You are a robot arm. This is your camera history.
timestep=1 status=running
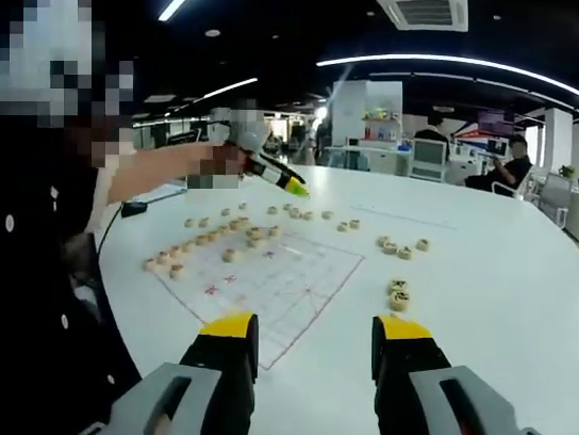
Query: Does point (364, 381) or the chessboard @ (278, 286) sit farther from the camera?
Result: The chessboard @ (278, 286).
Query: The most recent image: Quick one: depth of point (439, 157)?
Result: 213.3 cm.
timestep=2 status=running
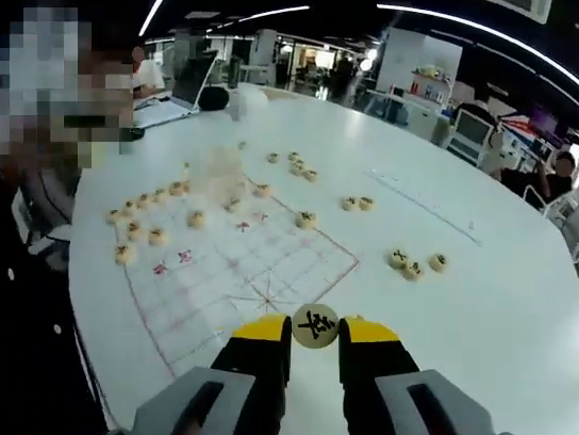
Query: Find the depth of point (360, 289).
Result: 23.3 cm.
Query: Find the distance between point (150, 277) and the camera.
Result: 21.5 cm.
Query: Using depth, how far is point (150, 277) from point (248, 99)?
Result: 66.7 cm.
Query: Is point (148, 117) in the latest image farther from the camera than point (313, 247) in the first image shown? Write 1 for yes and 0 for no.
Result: 1
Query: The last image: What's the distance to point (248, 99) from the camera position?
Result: 68.9 cm.
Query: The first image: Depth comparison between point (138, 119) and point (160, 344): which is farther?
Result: Point (138, 119).
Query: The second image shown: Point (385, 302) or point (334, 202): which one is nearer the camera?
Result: Point (385, 302).
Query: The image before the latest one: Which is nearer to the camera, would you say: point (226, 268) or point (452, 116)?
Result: Point (226, 268).
